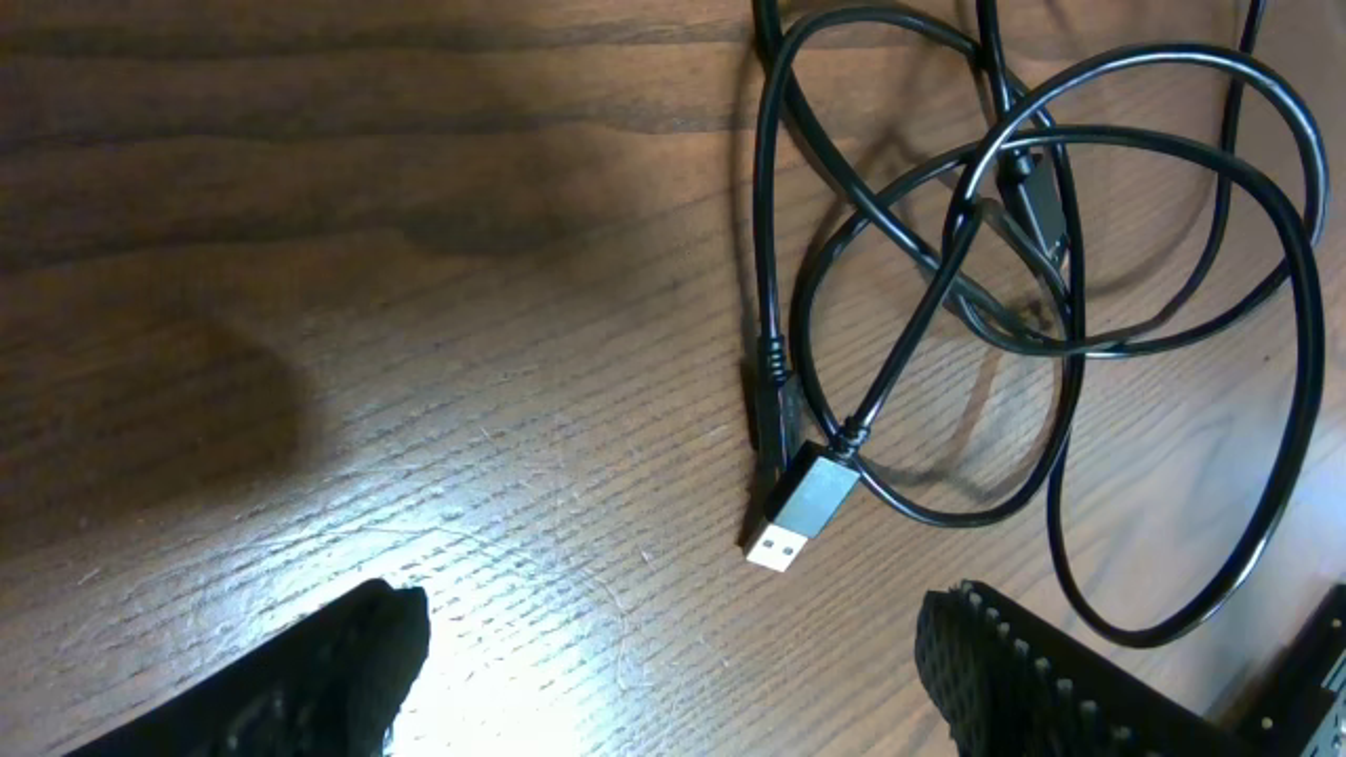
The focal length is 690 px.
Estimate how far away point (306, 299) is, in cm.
11.3
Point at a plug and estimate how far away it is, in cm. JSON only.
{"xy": [806, 497], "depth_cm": 16.5}
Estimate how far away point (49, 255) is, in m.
0.095
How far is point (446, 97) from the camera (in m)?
0.120
